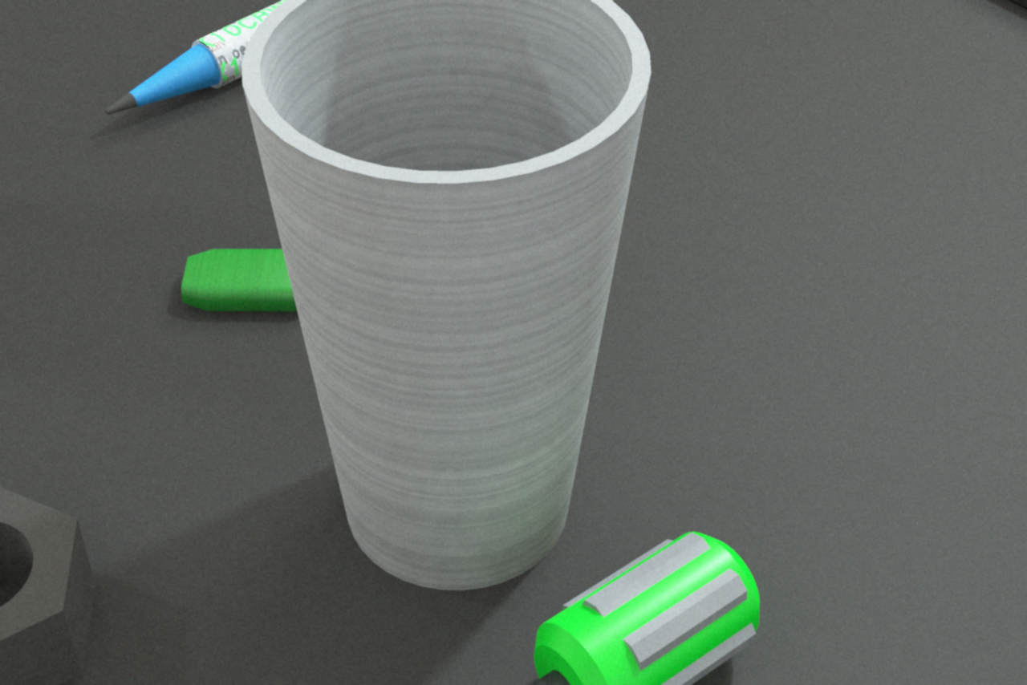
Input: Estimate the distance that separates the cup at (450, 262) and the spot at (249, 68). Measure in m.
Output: 0.048 metres.
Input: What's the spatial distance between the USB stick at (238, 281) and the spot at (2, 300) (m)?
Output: 0.059 metres.
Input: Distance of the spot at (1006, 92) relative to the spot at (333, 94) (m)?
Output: 0.240 metres.
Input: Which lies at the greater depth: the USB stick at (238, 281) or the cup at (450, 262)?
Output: The USB stick.
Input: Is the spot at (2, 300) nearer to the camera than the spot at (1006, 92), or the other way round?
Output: The spot at (2, 300).
